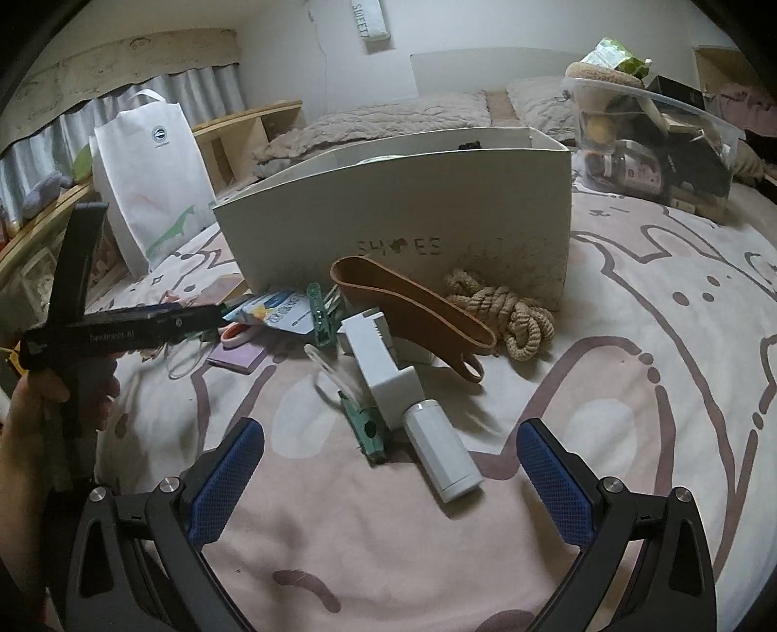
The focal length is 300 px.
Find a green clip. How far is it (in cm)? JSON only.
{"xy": [325, 334], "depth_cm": 20.2}
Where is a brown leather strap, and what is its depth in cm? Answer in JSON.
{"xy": [419, 314], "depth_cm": 14.8}
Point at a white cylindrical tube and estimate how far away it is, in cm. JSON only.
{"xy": [454, 475], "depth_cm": 11.0}
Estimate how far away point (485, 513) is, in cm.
10.8
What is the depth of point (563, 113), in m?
0.585
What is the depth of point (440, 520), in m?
0.111
